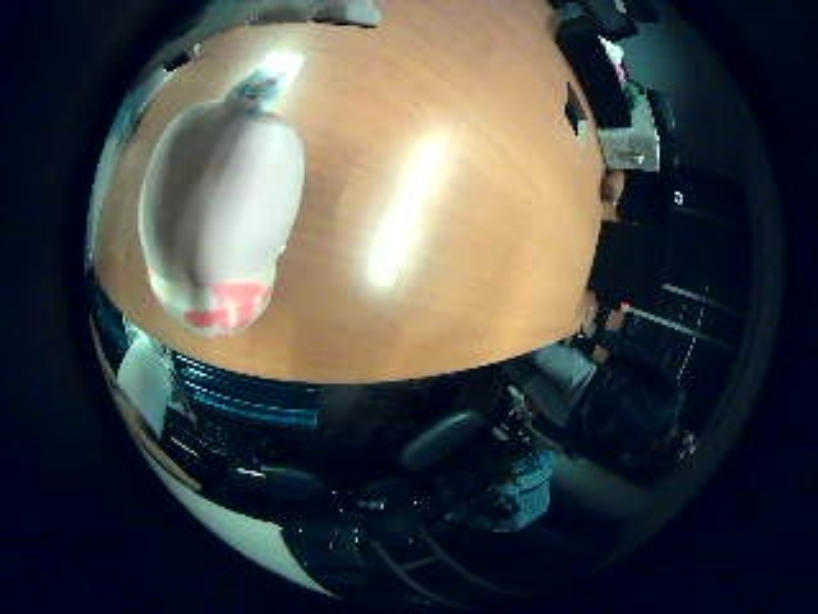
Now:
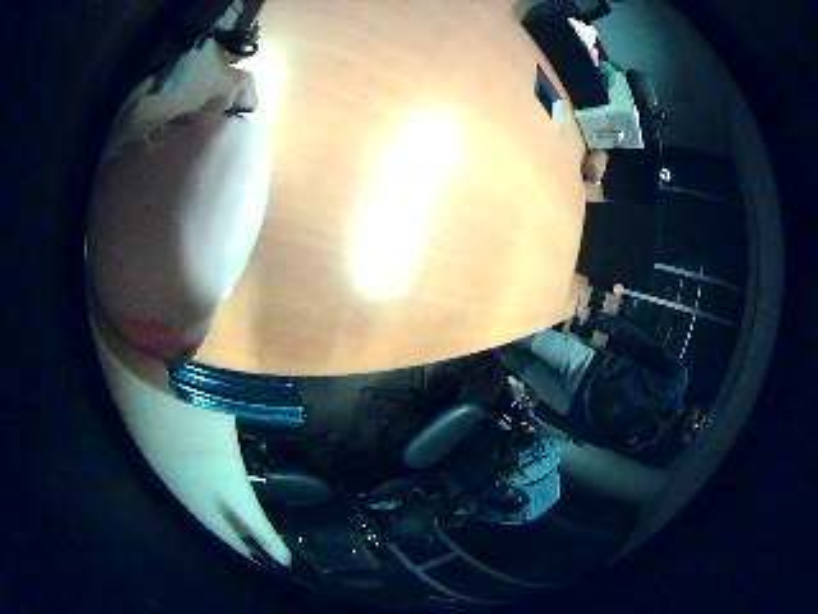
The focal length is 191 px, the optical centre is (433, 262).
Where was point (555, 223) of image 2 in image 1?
[572, 241]
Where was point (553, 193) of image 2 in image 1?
[572, 211]
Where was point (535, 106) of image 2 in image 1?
[563, 124]
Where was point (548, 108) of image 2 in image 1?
[574, 127]
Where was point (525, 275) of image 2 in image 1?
[540, 290]
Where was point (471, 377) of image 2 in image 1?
[471, 384]
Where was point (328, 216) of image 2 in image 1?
[367, 223]
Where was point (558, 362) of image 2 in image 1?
[560, 375]
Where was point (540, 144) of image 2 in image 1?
[564, 162]
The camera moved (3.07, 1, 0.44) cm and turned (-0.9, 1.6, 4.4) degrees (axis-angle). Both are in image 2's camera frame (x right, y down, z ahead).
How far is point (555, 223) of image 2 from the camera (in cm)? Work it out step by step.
In image 1: (572, 241)
Lens distortion: too large to triangulate
Depth: about 43.4 cm
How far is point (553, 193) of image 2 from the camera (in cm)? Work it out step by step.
In image 1: (572, 211)
Lens distortion: too large to triangulate
Depth: about 40.2 cm
